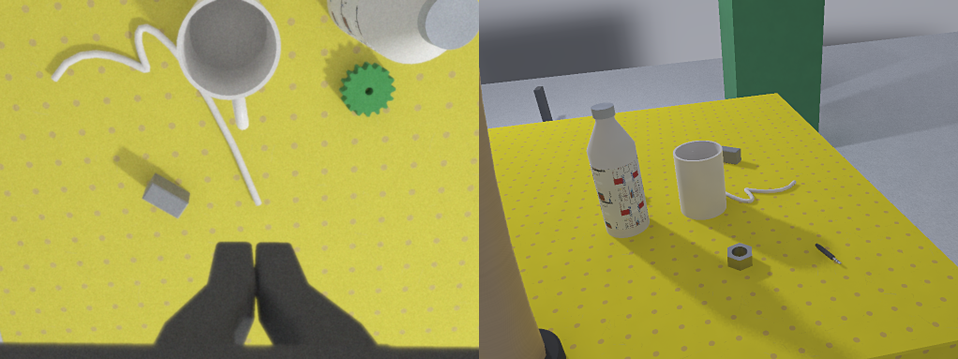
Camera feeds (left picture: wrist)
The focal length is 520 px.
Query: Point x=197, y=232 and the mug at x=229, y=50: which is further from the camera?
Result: Point x=197, y=232.
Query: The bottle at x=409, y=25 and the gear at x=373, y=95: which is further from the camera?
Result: The gear.
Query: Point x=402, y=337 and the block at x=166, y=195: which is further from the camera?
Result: Point x=402, y=337.
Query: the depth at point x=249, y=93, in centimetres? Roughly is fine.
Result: 39 centimetres.
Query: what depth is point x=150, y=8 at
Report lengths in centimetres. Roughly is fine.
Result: 46 centimetres.
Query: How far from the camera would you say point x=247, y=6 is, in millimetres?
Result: 458 millimetres.
